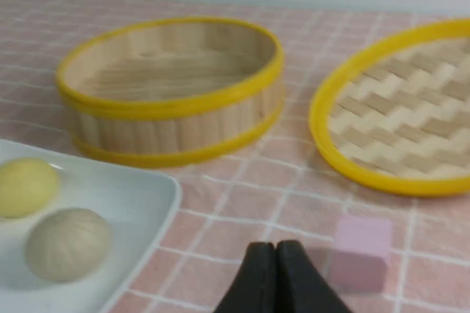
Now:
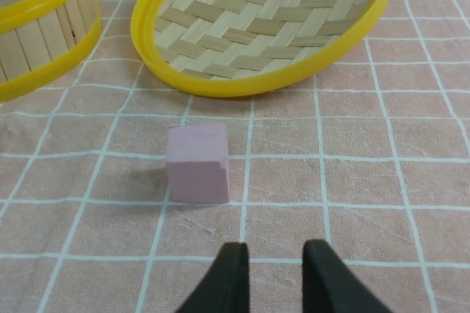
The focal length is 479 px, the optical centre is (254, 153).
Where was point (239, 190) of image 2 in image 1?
[394, 285]
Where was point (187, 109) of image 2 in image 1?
[351, 195]
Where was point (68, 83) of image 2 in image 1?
[248, 155]
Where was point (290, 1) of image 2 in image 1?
[469, 107]
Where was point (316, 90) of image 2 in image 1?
out of view
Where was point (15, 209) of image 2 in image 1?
[191, 262]
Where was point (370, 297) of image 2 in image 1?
on the gripper
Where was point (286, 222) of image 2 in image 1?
out of view
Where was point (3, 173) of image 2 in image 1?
[188, 227]
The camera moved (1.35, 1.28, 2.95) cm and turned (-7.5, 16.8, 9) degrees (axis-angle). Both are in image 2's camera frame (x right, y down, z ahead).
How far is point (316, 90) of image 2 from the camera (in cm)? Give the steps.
Same point in image 1: out of view, so can't triangulate
Depth by eye ~ 37.4 cm
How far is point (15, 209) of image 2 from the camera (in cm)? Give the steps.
Same point in image 1: (191, 262)
Lens distortion: small
Without the rotation = (191, 262) rotated by (7.5, -16.8, -9) degrees = (56, 224)
Parallax in x = 56 - 15 = 41 px
Pixels from centre = 56 - 254 = -198 px
Depth = (focal length * move right - pixels from centre * move ahead) / parallax = (479 * 1.35 - (-198) * 2.95) / 41 = (646.65 - (-584.1)) / 41 = 1230.75 / 41 = 30.0 cm
